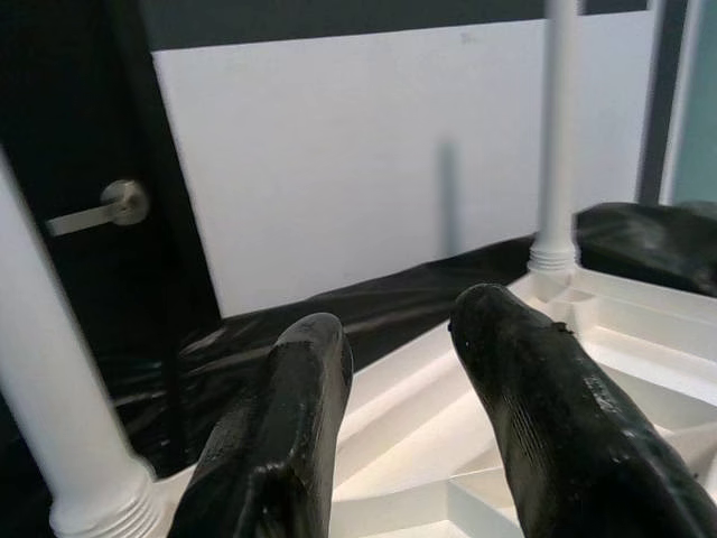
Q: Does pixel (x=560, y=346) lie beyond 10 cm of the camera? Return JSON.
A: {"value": false}
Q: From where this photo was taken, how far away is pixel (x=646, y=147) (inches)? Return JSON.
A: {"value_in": 35.6}
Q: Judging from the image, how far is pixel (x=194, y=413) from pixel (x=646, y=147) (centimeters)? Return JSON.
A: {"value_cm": 95.1}
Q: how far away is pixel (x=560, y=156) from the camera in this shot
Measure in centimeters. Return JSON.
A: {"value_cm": 47.0}
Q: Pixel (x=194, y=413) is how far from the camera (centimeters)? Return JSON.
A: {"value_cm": 39.8}
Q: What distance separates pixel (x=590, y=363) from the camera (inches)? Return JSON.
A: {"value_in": 2.6}
